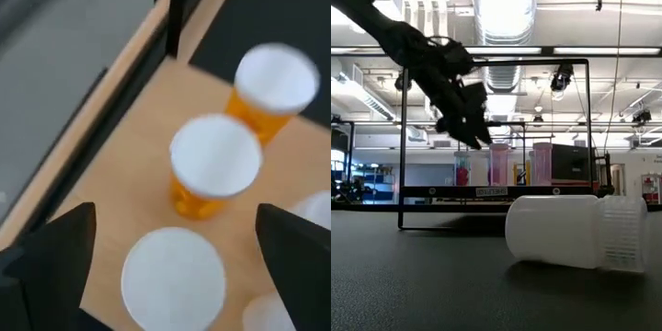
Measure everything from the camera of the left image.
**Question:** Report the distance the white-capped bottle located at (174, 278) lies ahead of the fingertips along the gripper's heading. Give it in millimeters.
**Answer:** About 6 mm.

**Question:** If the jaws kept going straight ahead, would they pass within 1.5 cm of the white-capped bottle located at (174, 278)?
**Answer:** nope

